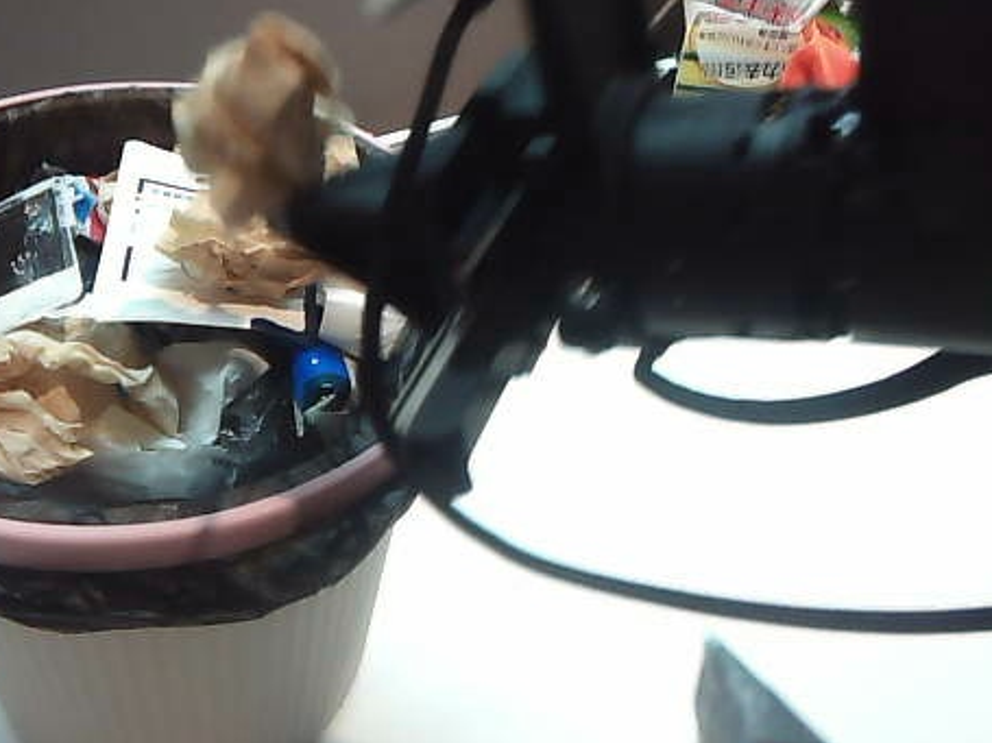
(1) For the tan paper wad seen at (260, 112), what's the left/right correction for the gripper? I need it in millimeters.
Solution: It comes to 31 mm to the left.
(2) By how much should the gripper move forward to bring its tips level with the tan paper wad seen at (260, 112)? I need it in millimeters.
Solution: Roughly 182 mm.
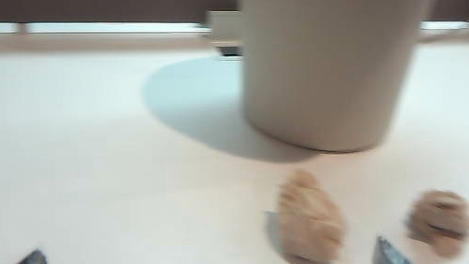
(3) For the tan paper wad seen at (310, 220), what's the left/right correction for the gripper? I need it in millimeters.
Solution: It comes to 53 mm to the right.
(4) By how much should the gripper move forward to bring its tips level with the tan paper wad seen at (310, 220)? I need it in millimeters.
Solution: Roughly 166 mm.
